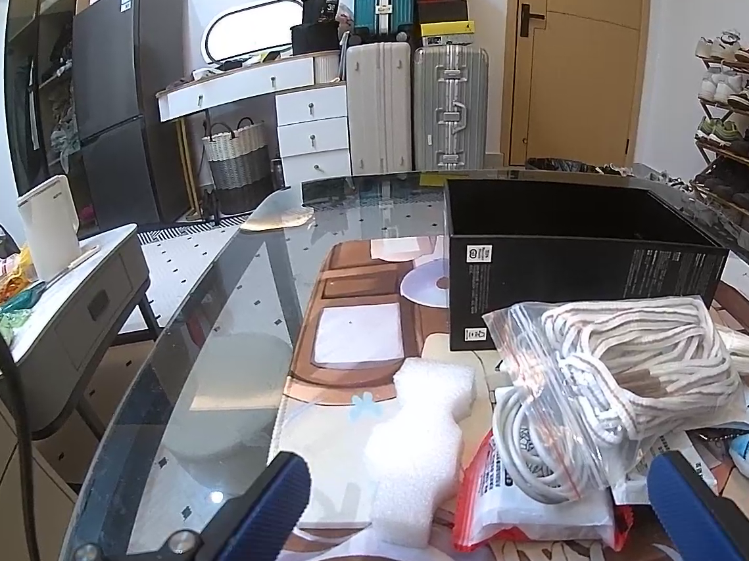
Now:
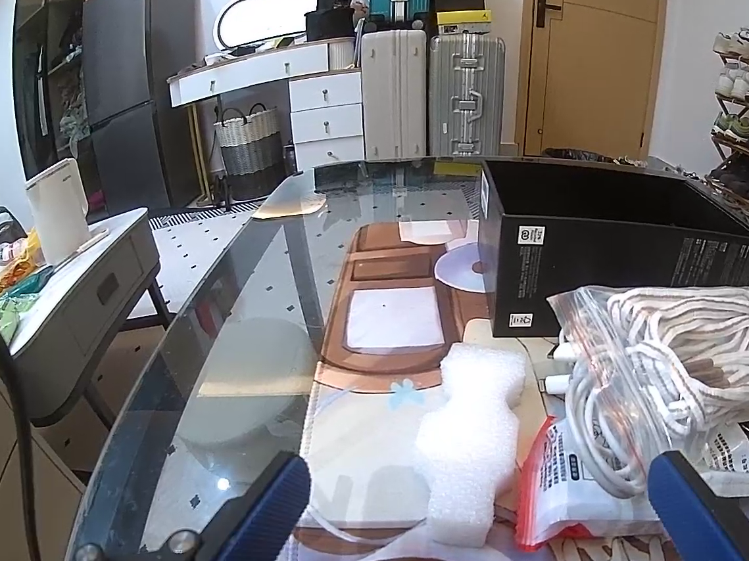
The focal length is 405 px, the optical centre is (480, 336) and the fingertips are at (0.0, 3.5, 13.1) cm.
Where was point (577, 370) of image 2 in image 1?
[515, 383]
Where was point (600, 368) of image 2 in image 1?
[532, 381]
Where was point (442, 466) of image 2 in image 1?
[388, 472]
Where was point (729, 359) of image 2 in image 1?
[669, 369]
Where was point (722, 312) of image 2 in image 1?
[663, 322]
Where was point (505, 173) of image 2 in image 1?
[460, 193]
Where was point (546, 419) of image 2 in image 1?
[491, 429]
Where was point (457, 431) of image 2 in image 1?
[403, 441]
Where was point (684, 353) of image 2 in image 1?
[619, 364]
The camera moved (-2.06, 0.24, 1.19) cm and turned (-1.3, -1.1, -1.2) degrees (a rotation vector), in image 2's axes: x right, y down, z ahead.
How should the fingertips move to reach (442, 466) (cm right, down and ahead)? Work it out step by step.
Same point in image 1: (388, 472)
Lens distortion: too large to triangulate
Depth by eye ≈ 13.9 cm
Right of the camera ≈ -1.4 cm
Down from the camera ≈ 4.6 cm
Offset = (right, down, depth) - fingertips = (-1.4, 4.6, 13.9) - (0.0, 3.5, 13.1) = (-1.4, 1.1, 0.8) cm
If I closed now, would that point be between the fingertips? maybe
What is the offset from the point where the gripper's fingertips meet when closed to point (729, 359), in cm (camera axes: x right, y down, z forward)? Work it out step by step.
Same point in image 1: (669, 369)
Lens distortion: too large to triangulate
Depth by eye ≈ 14.3 cm
Right of the camera ≈ 10.2 cm
Down from the camera ≈ 0.9 cm
Offset = (right, down, depth) - fingertips = (10.2, 0.9, 14.3) - (0.0, 3.5, 13.1) = (10.2, -2.6, 1.2) cm
If I closed now, would that point be between the fingertips? no
